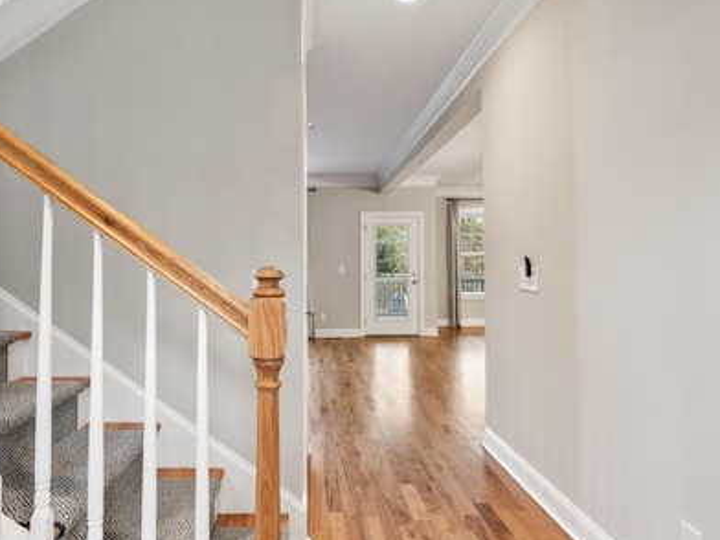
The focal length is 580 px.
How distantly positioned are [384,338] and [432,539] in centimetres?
635

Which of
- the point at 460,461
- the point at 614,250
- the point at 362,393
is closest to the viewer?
the point at 614,250

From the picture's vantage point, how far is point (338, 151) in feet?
22.2

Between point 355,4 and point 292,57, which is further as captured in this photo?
point 355,4

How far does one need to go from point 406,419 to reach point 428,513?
62.7 inches

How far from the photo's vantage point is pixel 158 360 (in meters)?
2.30

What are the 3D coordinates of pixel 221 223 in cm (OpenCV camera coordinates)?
(-57, -19, 230)

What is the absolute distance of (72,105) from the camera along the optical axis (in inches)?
90.6

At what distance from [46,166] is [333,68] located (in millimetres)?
3005

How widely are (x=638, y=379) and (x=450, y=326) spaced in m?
7.91

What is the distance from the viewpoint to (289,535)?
225cm

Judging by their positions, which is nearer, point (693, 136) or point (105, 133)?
point (693, 136)

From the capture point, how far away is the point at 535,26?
2841mm

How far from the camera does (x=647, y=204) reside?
78.7 inches

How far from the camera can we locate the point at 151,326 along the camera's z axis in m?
1.29

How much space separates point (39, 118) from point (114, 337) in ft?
3.15

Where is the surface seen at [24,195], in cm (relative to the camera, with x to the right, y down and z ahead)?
(-142, -31, 234)

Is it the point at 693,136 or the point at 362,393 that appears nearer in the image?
the point at 693,136

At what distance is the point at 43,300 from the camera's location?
126 centimetres

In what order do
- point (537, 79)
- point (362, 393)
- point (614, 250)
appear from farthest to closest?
point (362, 393), point (537, 79), point (614, 250)

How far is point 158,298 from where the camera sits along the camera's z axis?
226 cm

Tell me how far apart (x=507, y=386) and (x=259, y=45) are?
2.27 metres

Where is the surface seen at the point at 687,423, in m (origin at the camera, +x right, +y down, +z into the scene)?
(0.98, 0.46, 1.83)
